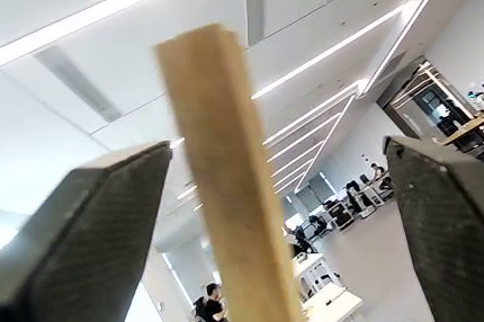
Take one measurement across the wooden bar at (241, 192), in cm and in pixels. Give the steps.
Actual size ≈ 2.2 cm
Edge pixels: (203, 203), (271, 184)
Size in the image = sqrt((271 - 203)^2 + (203 - 184)^2) = 71 px
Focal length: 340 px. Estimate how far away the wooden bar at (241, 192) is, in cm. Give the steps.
Depth = focal length * actual size / size in the image = 340 * 2.2 / 71 = 10.5 cm
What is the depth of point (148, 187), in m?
0.085
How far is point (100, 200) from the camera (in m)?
0.067
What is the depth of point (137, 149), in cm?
8.7
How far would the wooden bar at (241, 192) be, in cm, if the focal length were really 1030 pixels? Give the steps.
Depth = focal length * actual size / size in the image = 1030 * 2.2 / 71 = 31.9 cm
